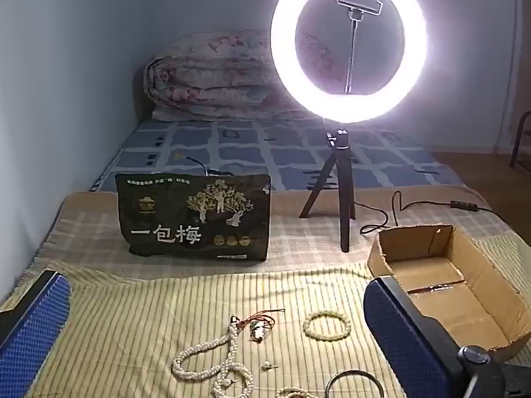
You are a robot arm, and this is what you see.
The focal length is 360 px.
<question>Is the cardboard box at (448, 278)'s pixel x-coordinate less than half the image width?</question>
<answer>no</answer>
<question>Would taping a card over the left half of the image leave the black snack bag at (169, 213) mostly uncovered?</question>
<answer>no</answer>
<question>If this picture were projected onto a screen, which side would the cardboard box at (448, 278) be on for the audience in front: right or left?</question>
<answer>right</answer>
